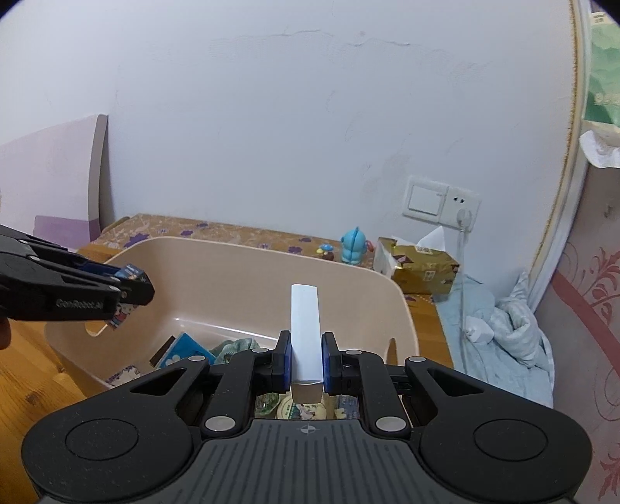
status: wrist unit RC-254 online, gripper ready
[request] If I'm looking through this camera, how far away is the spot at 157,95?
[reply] 53.3 cm
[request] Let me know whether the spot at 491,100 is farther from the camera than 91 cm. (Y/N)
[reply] N
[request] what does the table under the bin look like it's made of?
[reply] Wood, or a wood-look surface
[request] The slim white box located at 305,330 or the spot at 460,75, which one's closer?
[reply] the slim white box located at 305,330
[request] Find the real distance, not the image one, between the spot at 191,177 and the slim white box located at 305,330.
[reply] 62.8 cm
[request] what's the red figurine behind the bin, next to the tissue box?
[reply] It's light blue, not red; looks like a small toy figure
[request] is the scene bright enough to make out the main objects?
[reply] Yes, it's evenly lit and the main objects are easy to make out.
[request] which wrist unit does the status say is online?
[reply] The status says wrist unit RC-254 is online.
